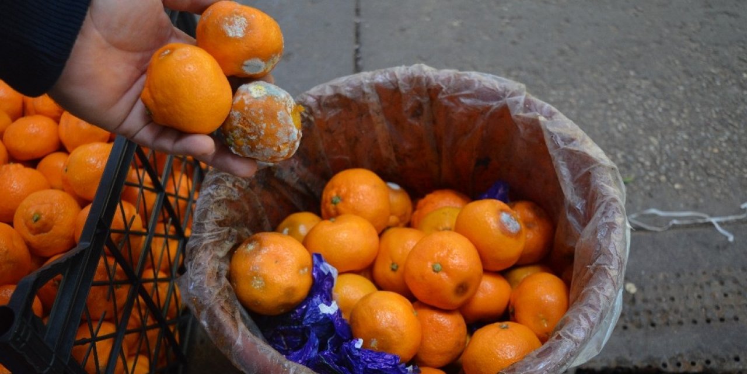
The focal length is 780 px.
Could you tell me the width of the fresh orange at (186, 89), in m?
roughly 0.061 m
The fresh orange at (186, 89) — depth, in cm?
The fresh orange at (186, 89) sits about 47.6 cm away.
